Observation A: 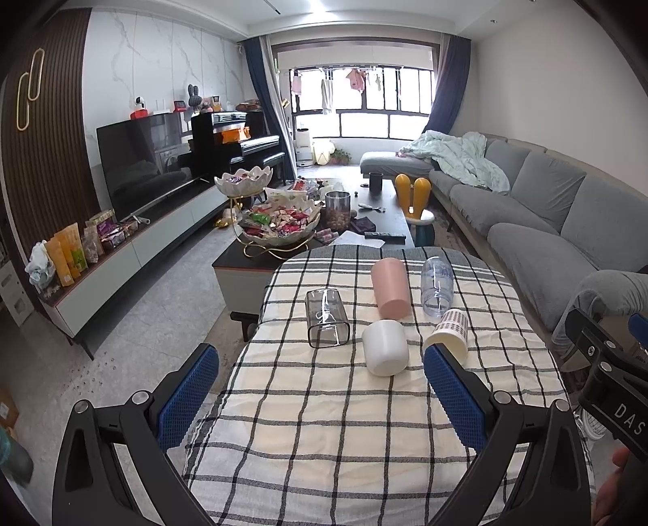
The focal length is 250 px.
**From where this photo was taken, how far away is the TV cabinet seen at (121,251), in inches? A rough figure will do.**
Roughly 44 inches.

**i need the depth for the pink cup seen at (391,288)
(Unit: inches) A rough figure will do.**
Roughly 17 inches from the viewpoint.

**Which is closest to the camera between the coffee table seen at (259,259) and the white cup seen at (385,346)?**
The white cup.

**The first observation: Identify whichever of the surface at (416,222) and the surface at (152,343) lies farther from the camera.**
The surface at (416,222) is more distant.

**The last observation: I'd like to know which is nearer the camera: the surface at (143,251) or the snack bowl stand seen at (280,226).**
Going with the snack bowl stand seen at (280,226).

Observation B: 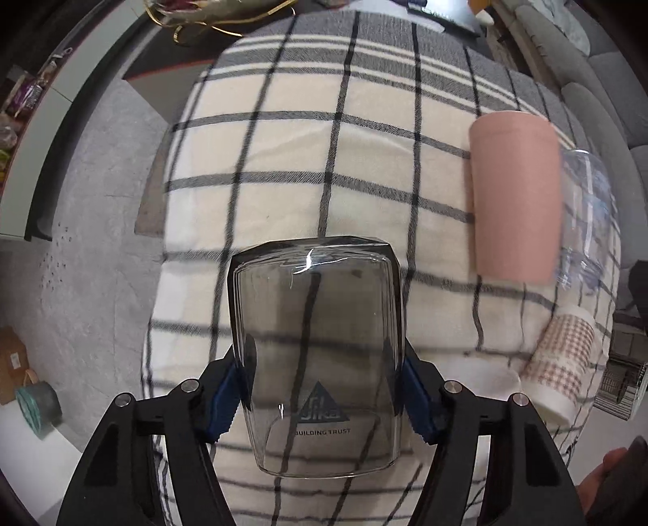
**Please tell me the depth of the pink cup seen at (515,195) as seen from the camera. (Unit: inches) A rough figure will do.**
4 inches from the camera.

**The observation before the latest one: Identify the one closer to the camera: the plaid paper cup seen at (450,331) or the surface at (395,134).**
The closer one is the plaid paper cup seen at (450,331).

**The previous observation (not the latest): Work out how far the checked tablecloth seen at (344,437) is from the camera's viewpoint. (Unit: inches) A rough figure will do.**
About 11 inches.

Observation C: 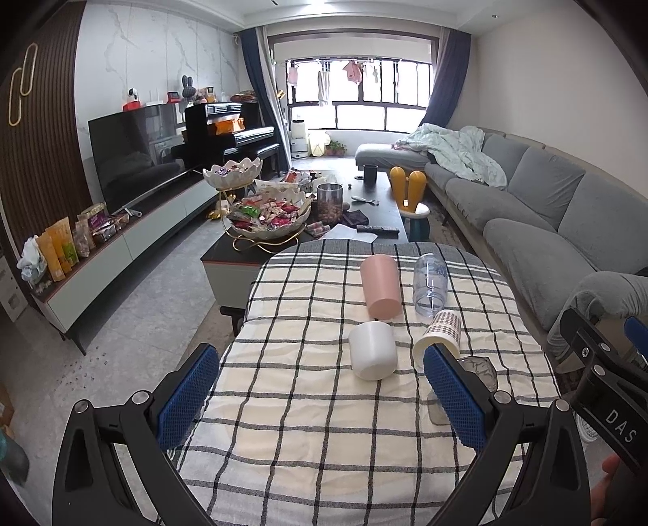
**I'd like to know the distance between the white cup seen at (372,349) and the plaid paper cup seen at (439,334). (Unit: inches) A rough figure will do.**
roughly 4 inches

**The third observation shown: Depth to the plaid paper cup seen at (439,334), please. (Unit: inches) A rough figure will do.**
The depth is 12 inches.

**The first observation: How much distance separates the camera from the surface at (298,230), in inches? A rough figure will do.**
Maybe 32 inches.

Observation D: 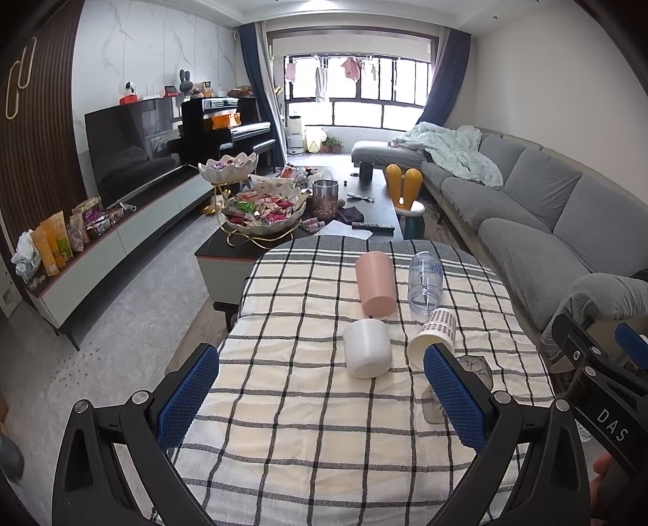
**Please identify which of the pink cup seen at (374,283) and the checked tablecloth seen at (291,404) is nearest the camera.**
That would be the checked tablecloth.

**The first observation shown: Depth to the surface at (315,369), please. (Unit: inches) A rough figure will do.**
The depth is 14 inches.

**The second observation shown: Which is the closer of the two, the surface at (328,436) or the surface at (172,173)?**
The surface at (328,436) sits closer.

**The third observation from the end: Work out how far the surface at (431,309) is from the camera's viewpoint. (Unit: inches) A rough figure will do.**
It's about 6 inches away.

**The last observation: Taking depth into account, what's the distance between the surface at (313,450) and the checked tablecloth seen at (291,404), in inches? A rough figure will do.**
They're about 3 inches apart.

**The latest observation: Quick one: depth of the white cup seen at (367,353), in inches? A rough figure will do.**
Roughly 12 inches.

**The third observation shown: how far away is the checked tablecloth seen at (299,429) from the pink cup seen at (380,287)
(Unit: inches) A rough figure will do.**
Somewhere around 10 inches.

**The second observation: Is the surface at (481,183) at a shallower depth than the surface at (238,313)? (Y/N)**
N

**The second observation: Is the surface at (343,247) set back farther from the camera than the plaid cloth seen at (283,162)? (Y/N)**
N

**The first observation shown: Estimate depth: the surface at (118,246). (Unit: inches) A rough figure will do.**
Looks like 44 inches.

